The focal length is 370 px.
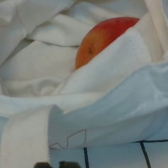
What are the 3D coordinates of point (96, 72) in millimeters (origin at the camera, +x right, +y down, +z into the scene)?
(9, -8, 250)

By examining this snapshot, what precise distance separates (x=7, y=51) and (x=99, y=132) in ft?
0.499

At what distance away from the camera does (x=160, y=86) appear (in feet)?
0.778

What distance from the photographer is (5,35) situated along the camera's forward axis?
0.358 meters

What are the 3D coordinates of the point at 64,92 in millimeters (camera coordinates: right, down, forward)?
(-13, 6, 244)

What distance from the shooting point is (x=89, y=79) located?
249 mm

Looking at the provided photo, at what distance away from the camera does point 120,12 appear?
36.8 cm

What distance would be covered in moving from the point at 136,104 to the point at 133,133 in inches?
1.88

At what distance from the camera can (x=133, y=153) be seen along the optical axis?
296mm

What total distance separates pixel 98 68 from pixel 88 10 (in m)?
0.141

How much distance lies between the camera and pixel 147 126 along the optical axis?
0.912 feet

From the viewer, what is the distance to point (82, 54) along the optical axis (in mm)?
319

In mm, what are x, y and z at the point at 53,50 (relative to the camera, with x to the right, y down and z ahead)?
(-32, -35, 380)

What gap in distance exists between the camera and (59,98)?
23.4 cm

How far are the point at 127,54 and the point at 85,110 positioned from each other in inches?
2.08

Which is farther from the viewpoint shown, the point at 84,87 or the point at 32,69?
the point at 32,69

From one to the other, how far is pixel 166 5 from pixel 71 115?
0.102 m

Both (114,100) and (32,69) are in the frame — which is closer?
(114,100)

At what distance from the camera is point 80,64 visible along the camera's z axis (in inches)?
12.41

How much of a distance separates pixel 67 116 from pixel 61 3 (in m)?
0.173
